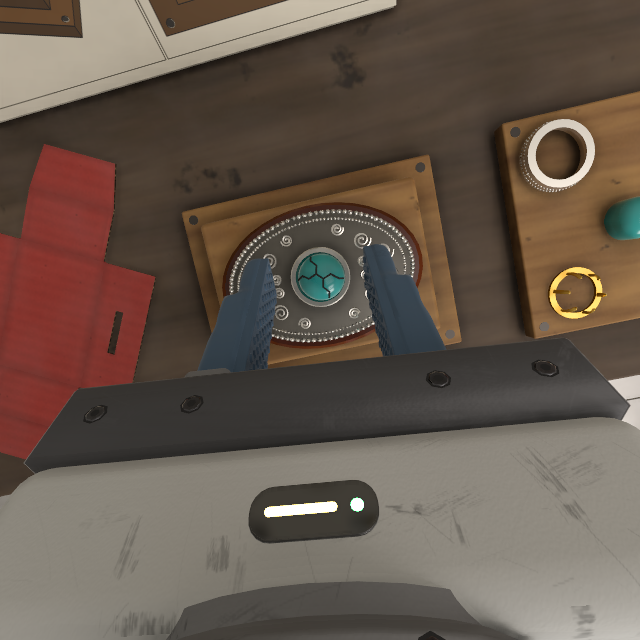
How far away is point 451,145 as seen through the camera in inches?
8.99

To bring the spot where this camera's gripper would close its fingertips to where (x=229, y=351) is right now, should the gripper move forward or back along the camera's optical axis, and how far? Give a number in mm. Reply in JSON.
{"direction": "back", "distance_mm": 57}

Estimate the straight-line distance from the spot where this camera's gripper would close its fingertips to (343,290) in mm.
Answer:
32

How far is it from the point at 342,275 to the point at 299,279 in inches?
0.87

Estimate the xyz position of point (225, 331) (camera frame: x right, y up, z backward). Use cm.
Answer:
(-3.0, -0.4, -11.5)

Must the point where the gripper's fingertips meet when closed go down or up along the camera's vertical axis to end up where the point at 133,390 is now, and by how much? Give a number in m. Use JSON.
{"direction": "down", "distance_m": 0.038}

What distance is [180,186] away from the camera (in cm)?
23.8

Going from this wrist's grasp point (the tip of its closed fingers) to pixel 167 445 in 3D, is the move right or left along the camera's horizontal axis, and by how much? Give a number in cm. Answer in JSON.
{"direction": "left", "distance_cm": 2.7}

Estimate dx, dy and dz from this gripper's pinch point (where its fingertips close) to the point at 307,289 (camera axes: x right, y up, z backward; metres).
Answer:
(-0.006, -0.007, -0.018)

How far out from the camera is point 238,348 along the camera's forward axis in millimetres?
108

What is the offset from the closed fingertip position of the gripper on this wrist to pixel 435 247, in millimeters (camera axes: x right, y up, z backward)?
(74, 24, -62)

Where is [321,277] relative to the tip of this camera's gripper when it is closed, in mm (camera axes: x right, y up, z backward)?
(2, -1, -14)

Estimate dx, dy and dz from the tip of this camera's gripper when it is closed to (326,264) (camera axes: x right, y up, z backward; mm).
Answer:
(4, 5, -15)

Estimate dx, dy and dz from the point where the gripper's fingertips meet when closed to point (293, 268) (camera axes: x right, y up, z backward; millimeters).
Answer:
(-13, 5, -28)

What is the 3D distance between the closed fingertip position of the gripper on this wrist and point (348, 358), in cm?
8.9

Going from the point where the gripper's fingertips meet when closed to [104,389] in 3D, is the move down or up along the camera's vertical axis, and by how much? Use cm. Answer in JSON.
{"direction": "down", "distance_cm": 3.8}

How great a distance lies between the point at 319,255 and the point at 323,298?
22 mm

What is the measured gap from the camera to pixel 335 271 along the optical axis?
17.8 centimetres

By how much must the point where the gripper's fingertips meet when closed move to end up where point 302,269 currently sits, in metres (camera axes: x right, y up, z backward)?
(-0.008, 0.003, -0.018)

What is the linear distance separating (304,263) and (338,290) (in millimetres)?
22
